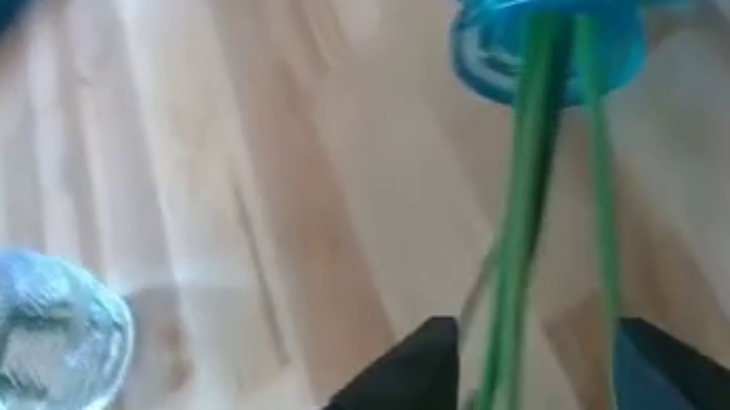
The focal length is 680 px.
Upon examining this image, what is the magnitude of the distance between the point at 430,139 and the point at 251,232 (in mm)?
87

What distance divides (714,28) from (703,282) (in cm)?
6.9

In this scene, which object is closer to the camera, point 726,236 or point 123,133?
point 726,236

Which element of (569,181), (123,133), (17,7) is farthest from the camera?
(17,7)

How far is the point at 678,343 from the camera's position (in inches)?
3.46

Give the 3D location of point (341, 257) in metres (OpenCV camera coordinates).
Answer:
(-0.007, 0.018, 0.238)

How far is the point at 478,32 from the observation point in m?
0.161

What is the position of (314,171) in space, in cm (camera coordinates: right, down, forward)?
(-1.7, -1.2, 26.1)

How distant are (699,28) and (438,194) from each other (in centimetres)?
9.1

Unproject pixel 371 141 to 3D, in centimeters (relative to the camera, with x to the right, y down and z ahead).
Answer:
(0.3, -2.2, 24.5)

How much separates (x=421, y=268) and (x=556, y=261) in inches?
1.84

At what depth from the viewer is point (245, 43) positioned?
0.318 metres

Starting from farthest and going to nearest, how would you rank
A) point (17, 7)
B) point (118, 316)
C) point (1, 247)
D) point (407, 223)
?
point (17, 7), point (1, 247), point (118, 316), point (407, 223)

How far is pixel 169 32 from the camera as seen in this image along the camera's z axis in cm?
36.7

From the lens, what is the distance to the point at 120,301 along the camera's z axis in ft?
1.024

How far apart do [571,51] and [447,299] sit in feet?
0.268

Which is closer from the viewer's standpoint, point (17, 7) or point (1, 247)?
point (1, 247)

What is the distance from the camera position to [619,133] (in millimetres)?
180

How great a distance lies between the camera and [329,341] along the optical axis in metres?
0.230

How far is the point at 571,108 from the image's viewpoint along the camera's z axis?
0.631 ft

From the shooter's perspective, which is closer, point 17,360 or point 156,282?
point 17,360

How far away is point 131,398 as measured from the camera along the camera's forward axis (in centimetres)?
29.4

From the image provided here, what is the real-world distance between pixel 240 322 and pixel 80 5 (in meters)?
0.276
